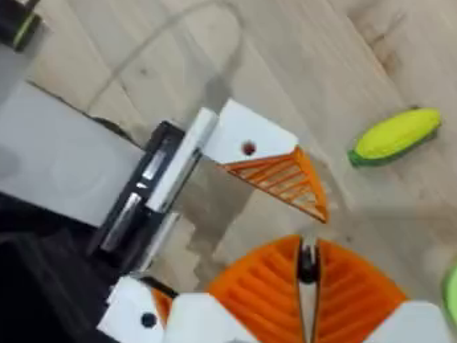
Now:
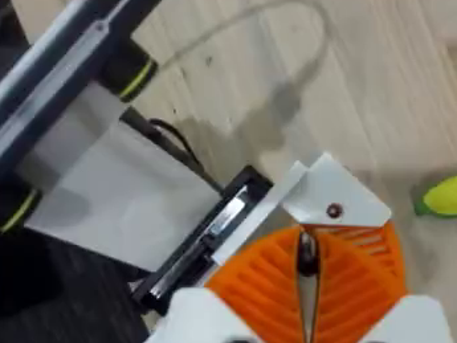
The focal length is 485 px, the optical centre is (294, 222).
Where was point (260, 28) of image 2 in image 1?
[181, 34]
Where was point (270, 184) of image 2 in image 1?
[184, 132]
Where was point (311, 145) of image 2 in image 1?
hidden
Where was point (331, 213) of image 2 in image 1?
[246, 151]
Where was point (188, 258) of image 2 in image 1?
[129, 212]
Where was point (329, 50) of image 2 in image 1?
[245, 40]
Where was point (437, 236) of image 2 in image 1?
[378, 183]
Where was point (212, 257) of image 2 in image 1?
[147, 205]
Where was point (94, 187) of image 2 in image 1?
[16, 143]
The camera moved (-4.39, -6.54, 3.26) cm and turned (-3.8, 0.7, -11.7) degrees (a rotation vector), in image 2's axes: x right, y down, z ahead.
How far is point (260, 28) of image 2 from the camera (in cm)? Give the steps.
Same point in image 1: (181, 34)
Lens distortion: small
With the camera's turn undone = (181, 34) rotated by (3.8, -0.7, 11.7) degrees = (216, -25)
Shift in y = -25 - 28 = -53 px
Pixels from centre = -25 - 222 = -247 px
Depth = (focal length × move down - pixels from centre × move ahead) / shift = (485 × (-6.54) - (-247) × 3.26) / (-53) = (-3171.9 - (-805.22)) / (-53) = -2366.68 / (-53) = 44.7 cm
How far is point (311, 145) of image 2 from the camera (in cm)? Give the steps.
Same point in image 1: hidden, so can't triangulate
Depth ≈ 44.8 cm
